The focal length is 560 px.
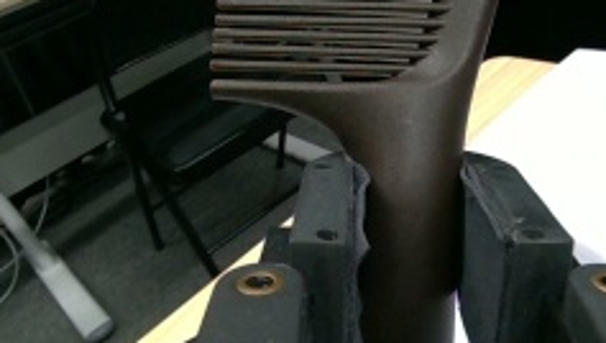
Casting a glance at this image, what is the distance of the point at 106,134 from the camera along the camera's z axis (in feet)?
5.32

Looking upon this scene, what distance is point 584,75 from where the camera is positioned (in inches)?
19.47

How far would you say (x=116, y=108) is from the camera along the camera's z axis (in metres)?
1.04

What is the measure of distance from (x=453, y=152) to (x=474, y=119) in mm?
437

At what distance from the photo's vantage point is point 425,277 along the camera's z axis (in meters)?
0.10

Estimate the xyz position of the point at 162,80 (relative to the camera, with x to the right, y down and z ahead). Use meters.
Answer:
(-0.323, -0.210, 1.359)

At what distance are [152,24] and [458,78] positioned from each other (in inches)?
36.87

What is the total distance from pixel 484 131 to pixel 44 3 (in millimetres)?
739

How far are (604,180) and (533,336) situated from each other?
351mm

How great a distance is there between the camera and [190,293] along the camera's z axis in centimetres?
139.5

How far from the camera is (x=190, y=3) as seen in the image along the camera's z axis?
0.99 meters

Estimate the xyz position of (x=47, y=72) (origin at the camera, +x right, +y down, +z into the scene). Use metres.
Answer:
(-0.738, -0.284, 1.730)

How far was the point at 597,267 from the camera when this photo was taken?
0.07 m

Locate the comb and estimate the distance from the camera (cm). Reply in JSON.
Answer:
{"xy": [389, 47], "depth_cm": 9.9}

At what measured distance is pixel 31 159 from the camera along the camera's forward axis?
1.51 metres

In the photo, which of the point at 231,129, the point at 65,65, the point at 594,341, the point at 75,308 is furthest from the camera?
the point at 65,65

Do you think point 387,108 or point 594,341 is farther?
point 387,108

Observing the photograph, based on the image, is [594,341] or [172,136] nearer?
[594,341]
